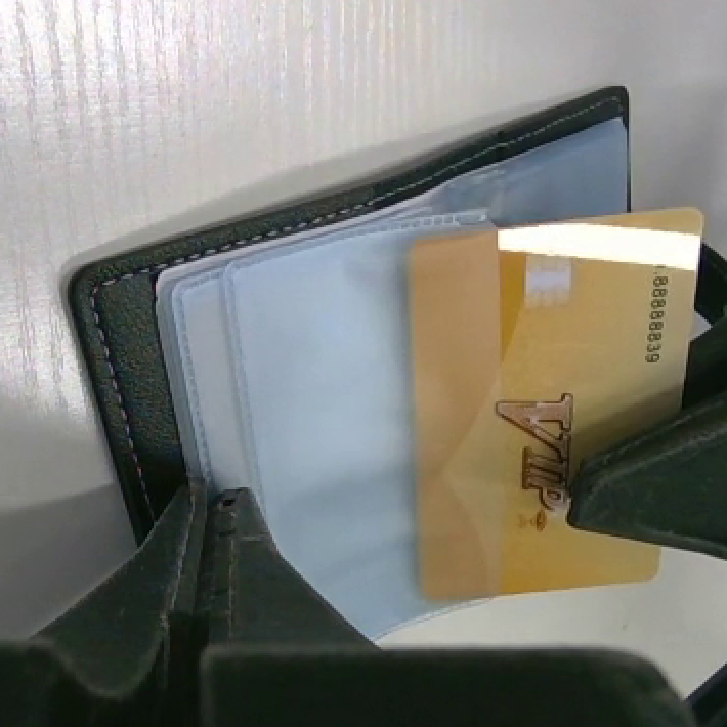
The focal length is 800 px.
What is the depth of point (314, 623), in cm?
8.3
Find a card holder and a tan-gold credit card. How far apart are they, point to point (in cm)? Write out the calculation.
Card holder: at (113, 291), depth ≈ 13.0 cm
Tan-gold credit card: at (549, 328), depth ≈ 15.2 cm
Gap across the image ≈ 7.9 cm
Depth gap = 15.2 − 13.0 = 2.2 cm
Total distance = √(gap across the image² + depth gap²) = √(7.9² + 2.2²) = 8.2 cm
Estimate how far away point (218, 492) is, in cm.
14.7
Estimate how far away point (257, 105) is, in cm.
14.0
